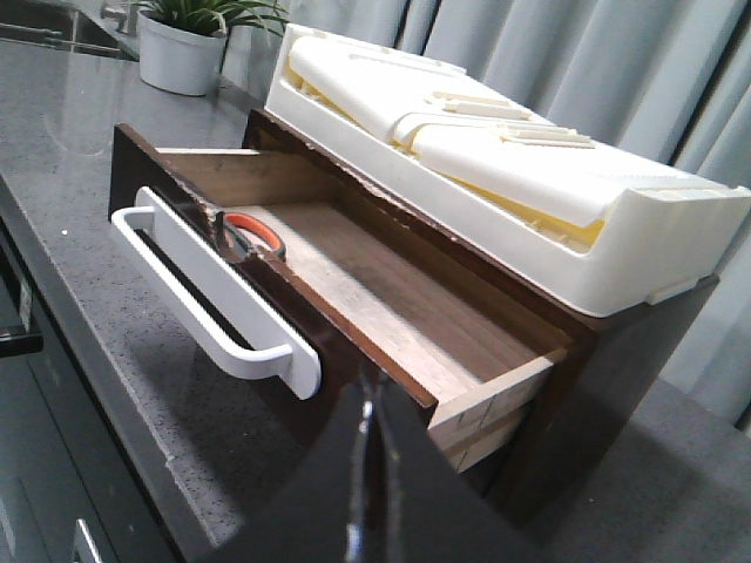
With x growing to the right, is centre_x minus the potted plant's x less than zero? no
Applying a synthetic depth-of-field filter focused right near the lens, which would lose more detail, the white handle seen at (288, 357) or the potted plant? the potted plant
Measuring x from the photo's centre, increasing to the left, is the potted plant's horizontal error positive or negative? positive
